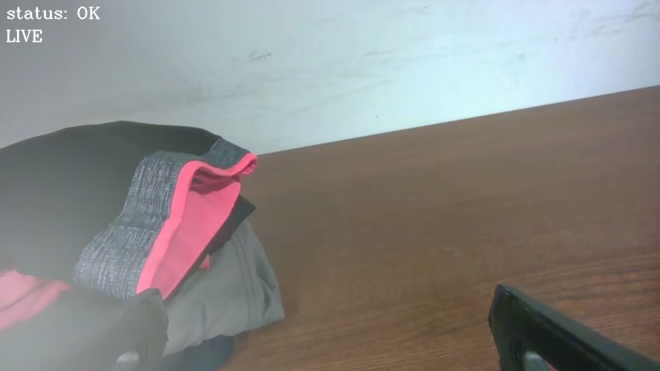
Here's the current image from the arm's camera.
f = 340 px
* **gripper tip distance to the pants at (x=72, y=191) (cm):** 22.5
